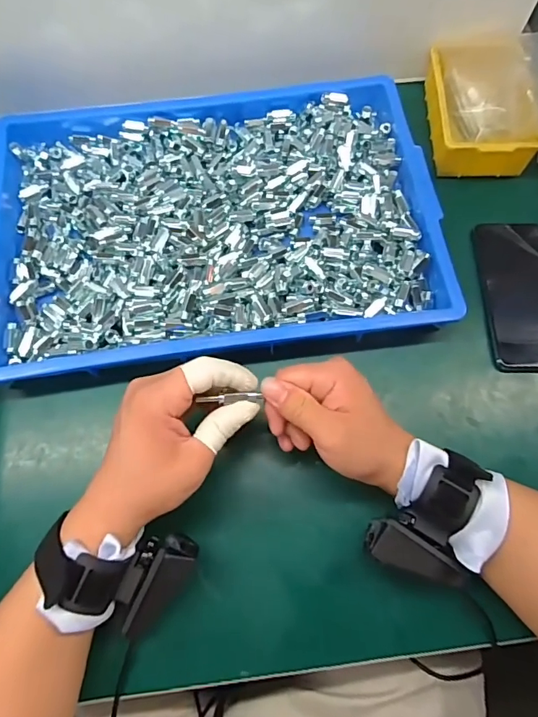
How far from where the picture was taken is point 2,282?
1.387 ft

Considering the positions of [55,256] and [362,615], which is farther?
[55,256]

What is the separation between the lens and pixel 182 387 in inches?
12.02

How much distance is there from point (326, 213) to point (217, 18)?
0.950 ft

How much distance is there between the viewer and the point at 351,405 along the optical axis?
1.068 feet

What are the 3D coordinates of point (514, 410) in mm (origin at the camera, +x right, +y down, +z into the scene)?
(218, 45, 402)

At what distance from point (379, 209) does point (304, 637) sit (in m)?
0.373

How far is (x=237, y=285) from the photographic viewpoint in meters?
0.422

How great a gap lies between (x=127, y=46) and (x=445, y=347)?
54.2 centimetres

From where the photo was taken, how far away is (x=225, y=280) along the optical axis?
16.61 inches

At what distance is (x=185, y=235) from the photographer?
434mm

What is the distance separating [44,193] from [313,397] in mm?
359

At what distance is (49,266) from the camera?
1.441ft

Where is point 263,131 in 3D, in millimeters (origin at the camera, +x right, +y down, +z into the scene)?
(-6, -250, 478)

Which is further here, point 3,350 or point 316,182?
point 316,182

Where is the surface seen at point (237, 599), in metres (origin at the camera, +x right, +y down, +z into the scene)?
(-0.024, 0.186, 0.370)

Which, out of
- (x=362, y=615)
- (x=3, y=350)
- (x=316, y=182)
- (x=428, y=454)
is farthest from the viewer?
(x=316, y=182)

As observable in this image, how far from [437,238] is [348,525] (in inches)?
10.39

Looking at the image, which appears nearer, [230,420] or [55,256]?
[230,420]

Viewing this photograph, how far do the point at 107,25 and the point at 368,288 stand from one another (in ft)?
1.546

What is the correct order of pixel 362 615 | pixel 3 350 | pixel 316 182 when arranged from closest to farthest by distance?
pixel 362 615 < pixel 3 350 < pixel 316 182

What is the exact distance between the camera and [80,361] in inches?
15.68

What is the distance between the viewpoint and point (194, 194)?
1.493ft
